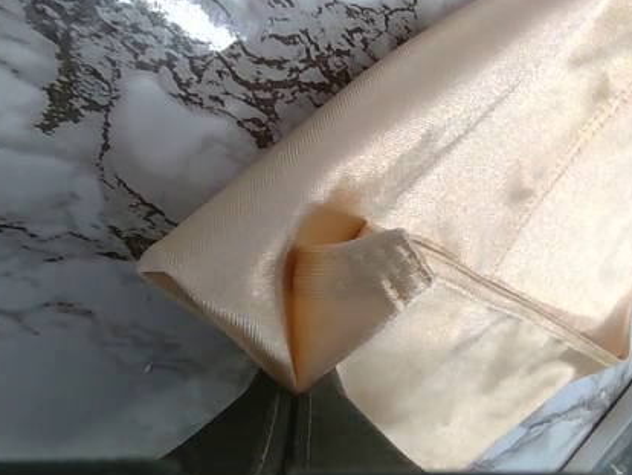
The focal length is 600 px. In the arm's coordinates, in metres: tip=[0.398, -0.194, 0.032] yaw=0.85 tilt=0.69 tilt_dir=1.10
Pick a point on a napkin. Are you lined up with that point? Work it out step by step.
Napkin: at (522, 170)
Going straight down, the gripper lands at: (274, 331)
Error right in the picture ≈ 0.091 m
Error up in the picture ≈ 0.016 m
Picture right, in the arm's axes = (cos(yaw), sin(yaw)) = (cos(0.85), sin(0.85)) = (0.660, 0.751)
Picture up, in the arm's axes = (-sin(yaw), cos(yaw)) = (-0.751, 0.660)
Move = error right * picture right + error up * picture up = 0.091 * (0.660, 0.751) + 0.016 * (-0.751, 0.660) = (0.048, 0.079) m
Target = tip + move = (0.398, -0.194) + (0.048, 0.079) = (0.446, -0.115) m
Distance to move = sqrt(0.048^2 + 0.079^2) = 0.092 m
Lined up (within 0.02 m)? 0.092 >= 0.02, so no
